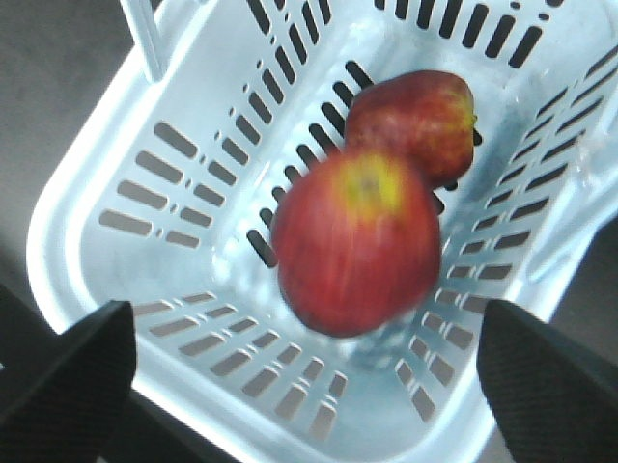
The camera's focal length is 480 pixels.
How far laterally do the gripper fingers have to travel to be aligned with the dark apple seen at 354,238 in millimetres? Reply in plain English.
The side offset from the fingertips to the dark apple seen at 354,238 works out to 19 millimeters to the right.
I need the approach-axis distance from the fingertips to the dark apple seen at 354,238. In millimetres, please. Reply in plain English.
The dark apple seen at 354,238 lies ahead of the gripper tips, along the gripper axis, by 82 millimeters.
I need the distance from the fingertips to the basket. In millimetres, please. Reply in plain English.
The basket lies roughly 155 millimeters from the fingertips.
